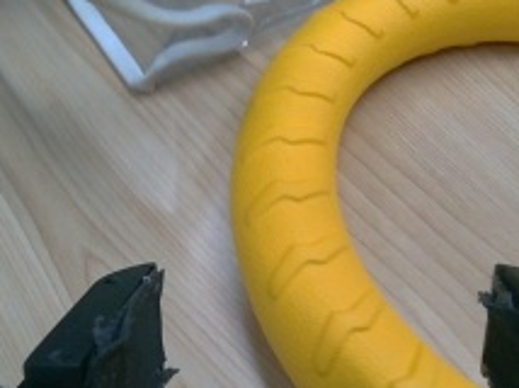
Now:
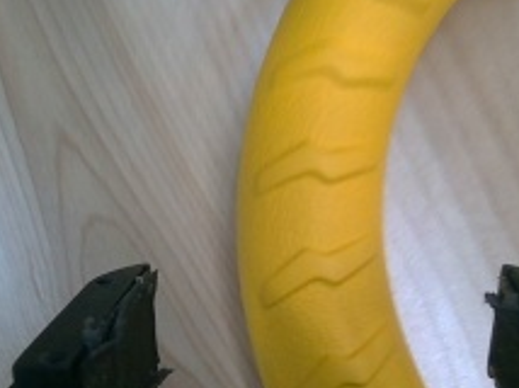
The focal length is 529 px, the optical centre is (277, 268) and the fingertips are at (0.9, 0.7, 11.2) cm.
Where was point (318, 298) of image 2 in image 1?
[312, 275]
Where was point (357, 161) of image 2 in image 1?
[315, 186]
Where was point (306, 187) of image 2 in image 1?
[284, 207]
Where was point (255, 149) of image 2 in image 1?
[240, 195]
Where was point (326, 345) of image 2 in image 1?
[328, 306]
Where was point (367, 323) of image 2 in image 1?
[355, 286]
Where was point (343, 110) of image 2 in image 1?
[296, 157]
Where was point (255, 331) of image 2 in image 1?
[271, 324]
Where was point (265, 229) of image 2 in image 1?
[261, 244]
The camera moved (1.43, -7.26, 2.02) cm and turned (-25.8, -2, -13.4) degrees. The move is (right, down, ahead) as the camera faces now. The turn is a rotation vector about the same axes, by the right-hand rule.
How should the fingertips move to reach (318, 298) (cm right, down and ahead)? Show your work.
Same point in image 1: (312, 275)
Lens distortion: small
With the camera's turn undone = (312, 275) rotated by (25.8, 2, 13.4) degrees = (362, 35)
Disparity in y = 35 - 298 = -263 px
Pixels from centre = 35 - 268 = -233 px
Depth = (focal length * move down - pixels from centre * move ahead) / disparity = (529 * (-7.26) - (-233) * 2.02) / (-263) = (-3840.54 - (-470.66)) / (-263) = -3369.88 / (-263) = 12.8 cm
Right of the camera = (x - centre x) * depth / focal length = (318 - 277) * 12.8 / 529 = 1.0 cm
Down from the camera = (y - centre y) * depth / focal length = (298 - 268) * 12.8 / 529 = 0.7 cm
Offset = (right, down, depth) - fingertips = (1.0, 0.7, 12.8) - (0.9, 0.7, 11.2) = (0.1, 0.0, 1.6) cm
Between the fingers? maybe
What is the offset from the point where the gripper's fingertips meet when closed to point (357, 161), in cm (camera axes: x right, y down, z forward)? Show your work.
Same point in image 1: (315, 186)
Lens distortion: small
With the camera's turn undone = (315, 186) rotated by (25.8, 2, 13.4) degrees = (396, -78)
Disparity in y = -78 - 161 = -239 px
Pixels from centre = -78 - 268 = -346 px
Depth = (focal length * move down - pixels from centre * move ahead) / disparity = (529 * (-7.26) - (-346) * 2.02) / (-239) = (-3840.54 - (-698.92)) / (-239) = -3141.62 / (-239) = 13.1 cm
Right of the camera = (x - centre x) * depth / focal length = (357 - 277) * 13.1 / 529 = 2.0 cm
Down from the camera = (y - centre y) * depth / focal length = (161 - 268) * 13.1 / 529 = -2.6 cm
Offset = (right, down, depth) - fingertips = (2.0, -2.6, 13.1) - (0.9, 0.7, 11.2) = (1.1, -3.3, 1.9) cm
Between the fingers? no
